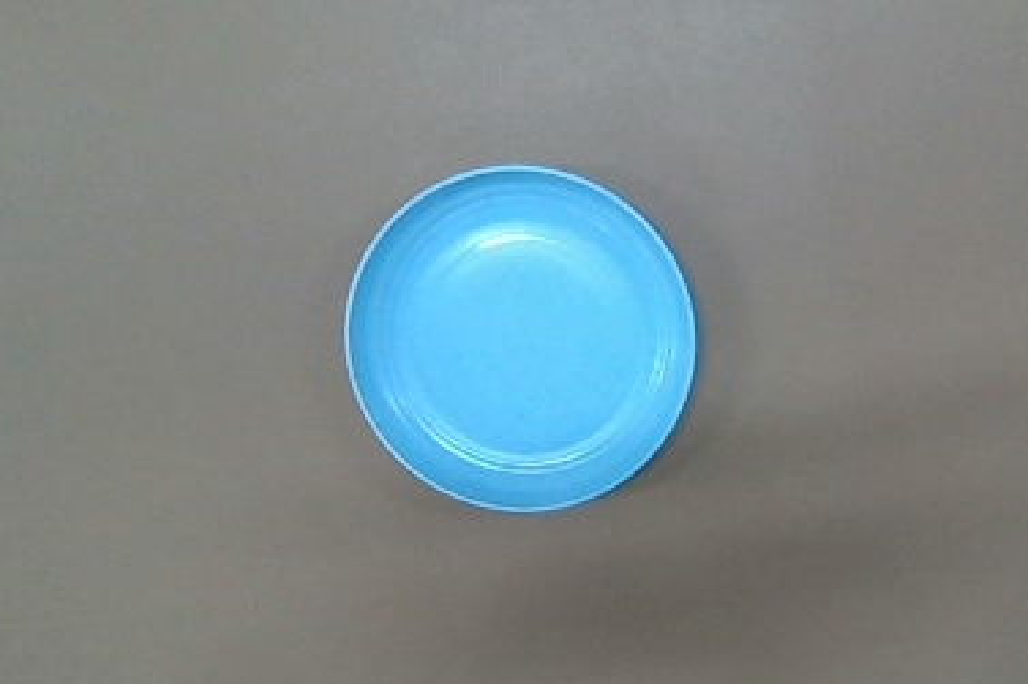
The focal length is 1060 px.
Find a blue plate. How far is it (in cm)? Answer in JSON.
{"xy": [522, 339], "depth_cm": 61.4}
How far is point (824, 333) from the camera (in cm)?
62.0
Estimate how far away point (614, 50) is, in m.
0.59
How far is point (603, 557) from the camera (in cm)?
64.5
